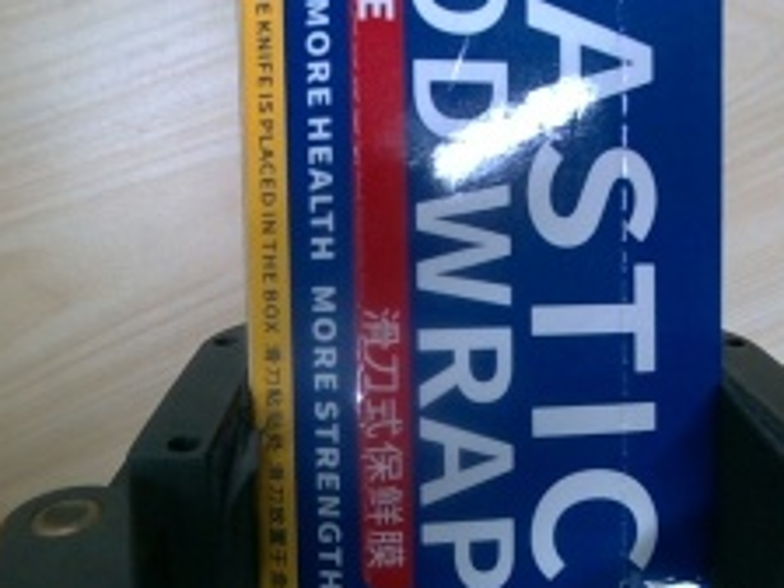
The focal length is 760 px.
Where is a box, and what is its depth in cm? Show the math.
Pixel: (481, 43)
Edges: (250, 329), (719, 329)
Apparent size = 719 - 250 = 469 px
Physical size ~ 5.3 cm
Depth = focal length * physical size / apparent size = 760 * 5.3 / 469 = 8.6 cm
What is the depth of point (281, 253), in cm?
8.4
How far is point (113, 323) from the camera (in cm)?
24.0
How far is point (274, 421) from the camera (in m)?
0.084
